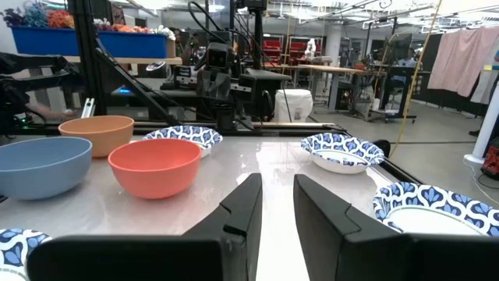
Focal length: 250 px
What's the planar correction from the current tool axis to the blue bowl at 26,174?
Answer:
left: 350 mm; down: 121 mm
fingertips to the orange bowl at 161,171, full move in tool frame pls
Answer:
left: 151 mm; down: 122 mm; forward: 251 mm
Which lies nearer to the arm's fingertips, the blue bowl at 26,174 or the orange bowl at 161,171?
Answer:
the orange bowl
